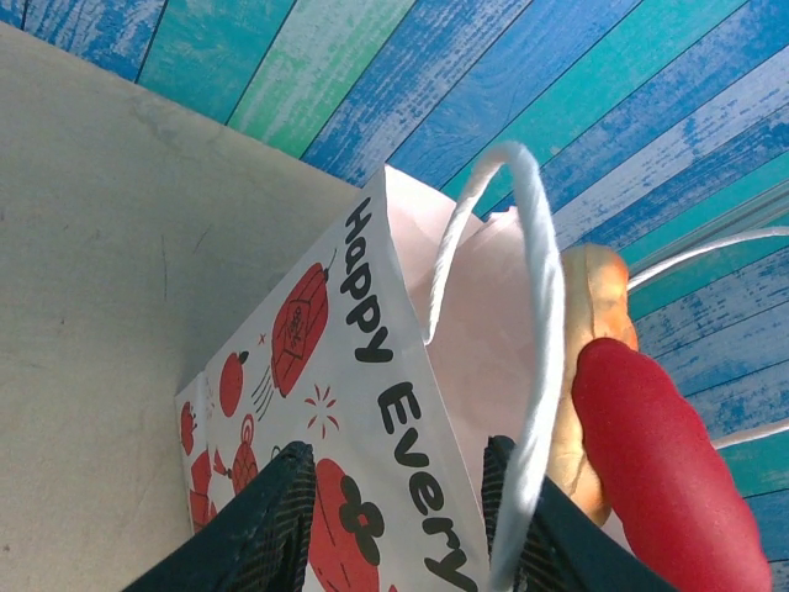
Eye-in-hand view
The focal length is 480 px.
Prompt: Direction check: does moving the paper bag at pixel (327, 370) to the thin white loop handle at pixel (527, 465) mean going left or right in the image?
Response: Right.

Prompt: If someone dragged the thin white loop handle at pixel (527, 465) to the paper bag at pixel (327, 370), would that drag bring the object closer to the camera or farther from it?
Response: Farther.

